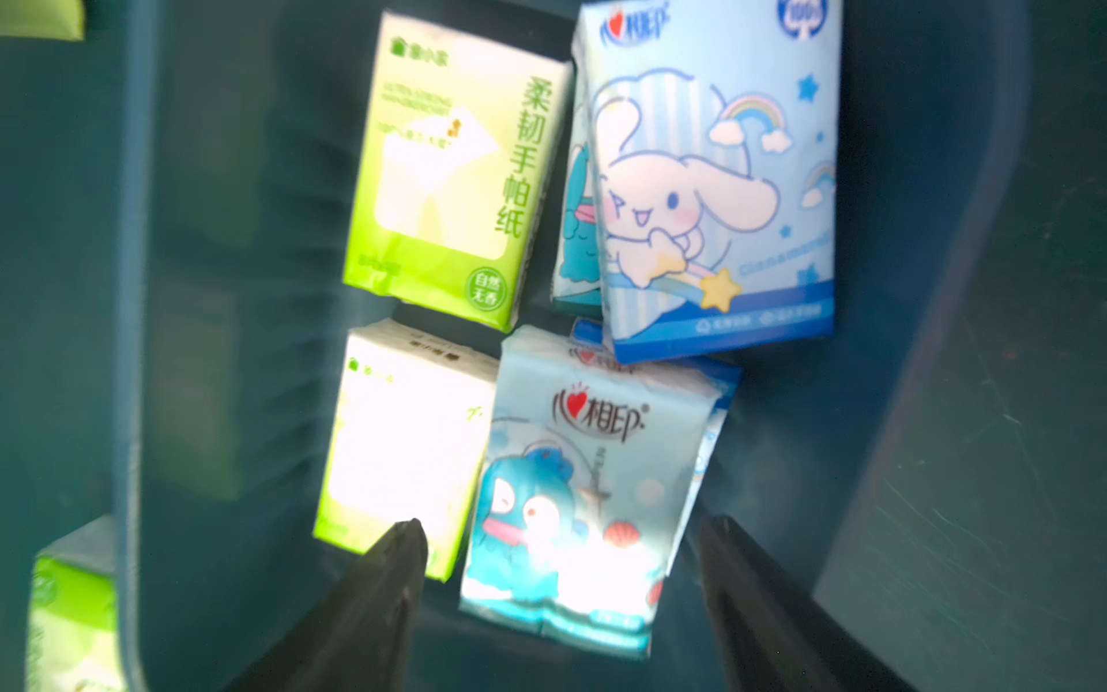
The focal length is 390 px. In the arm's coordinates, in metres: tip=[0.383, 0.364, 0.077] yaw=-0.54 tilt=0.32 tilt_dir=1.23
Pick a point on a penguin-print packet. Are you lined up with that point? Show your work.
Penguin-print packet: pixel (586, 480)
Going straight down, the gripper lands at: (557, 532)
Gap right in the picture ≈ 0.008 m
Gap up in the picture ≈ 0.014 m
Picture right, in the arm's axes = (cos(yaw), sin(yaw)) = (cos(-0.54), sin(-0.54)) = (0.858, -0.514)
Picture up, in the arm's axes = (-sin(yaw), cos(yaw)) = (0.514, 0.858)
Move = gap right × picture right + gap up × picture up = 0.008 × (0.858, -0.514) + 0.014 × (0.514, 0.858) = (0.014, 0.008) m
Target = tip + move = (0.383, 0.364) + (0.014, 0.008) = (0.397, 0.372) m
Distance to move = √(0.014² + 0.008²) = 0.016 m
Lined up (within 0.02 m)? 0.016 < 0.02, so yes
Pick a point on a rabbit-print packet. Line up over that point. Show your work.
Rabbit-print packet: pixel (712, 179)
Going straight down, the gripper lands at: (557, 532)
Gap right in the picture ≈ 0.035 m
Gap up in the picture ≈ 0.082 m
Picture right, in the arm's axes = (cos(yaw), sin(yaw)) = (cos(-0.54), sin(-0.54)) = (0.858, -0.514)
Picture up, in the arm's axes = (-sin(yaw), cos(yaw)) = (0.514, 0.858)
Move = gap right × picture right + gap up × picture up = 0.035 × (0.858, -0.514) + 0.082 × (0.514, 0.858) = (0.072, 0.052) m
Target = tip + move = (0.383, 0.364) + (0.072, 0.052) = (0.455, 0.416) m
Distance to move = √(0.072² + 0.052²) = 0.089 m
Lined up before moving (within 0.02 m)? 0.089 ≥ 0.02, so no
